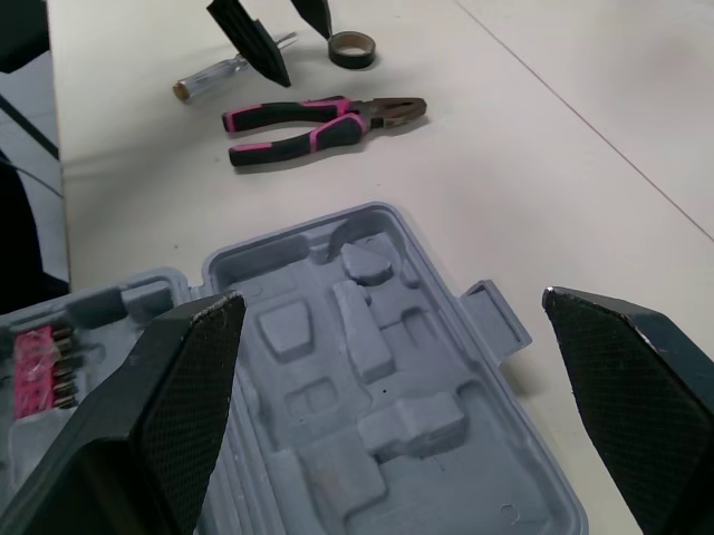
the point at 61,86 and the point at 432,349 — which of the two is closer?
the point at 432,349

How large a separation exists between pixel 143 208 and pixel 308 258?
0.120 m

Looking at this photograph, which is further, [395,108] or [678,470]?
[395,108]

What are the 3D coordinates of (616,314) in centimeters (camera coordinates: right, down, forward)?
(4.4, 0.8, 7.5)

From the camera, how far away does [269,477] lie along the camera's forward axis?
0.187 metres

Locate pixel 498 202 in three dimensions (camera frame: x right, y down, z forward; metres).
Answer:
(0.091, -0.043, 0.288)

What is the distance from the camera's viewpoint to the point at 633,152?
320 millimetres

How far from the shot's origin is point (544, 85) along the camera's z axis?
36.8 centimetres

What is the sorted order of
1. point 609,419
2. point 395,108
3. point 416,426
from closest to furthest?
1. point 609,419
2. point 416,426
3. point 395,108

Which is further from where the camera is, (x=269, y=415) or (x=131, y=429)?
(x=269, y=415)

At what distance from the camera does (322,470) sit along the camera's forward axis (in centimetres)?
19.3

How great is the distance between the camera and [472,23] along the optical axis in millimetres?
415

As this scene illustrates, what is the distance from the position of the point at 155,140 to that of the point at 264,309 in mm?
174

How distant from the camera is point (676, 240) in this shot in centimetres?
27.5

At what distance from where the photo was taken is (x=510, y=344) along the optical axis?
0.689ft

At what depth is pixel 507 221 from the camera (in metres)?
0.279

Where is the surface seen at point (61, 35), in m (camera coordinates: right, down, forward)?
(-0.270, -0.212, 0.395)

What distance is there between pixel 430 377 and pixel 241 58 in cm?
30.9

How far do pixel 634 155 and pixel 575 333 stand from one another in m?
0.294

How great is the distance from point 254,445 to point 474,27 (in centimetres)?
40.8

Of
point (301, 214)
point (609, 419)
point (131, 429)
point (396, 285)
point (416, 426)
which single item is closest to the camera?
point (131, 429)

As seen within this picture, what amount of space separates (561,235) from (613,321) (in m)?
0.217

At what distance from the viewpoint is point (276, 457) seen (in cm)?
19.2
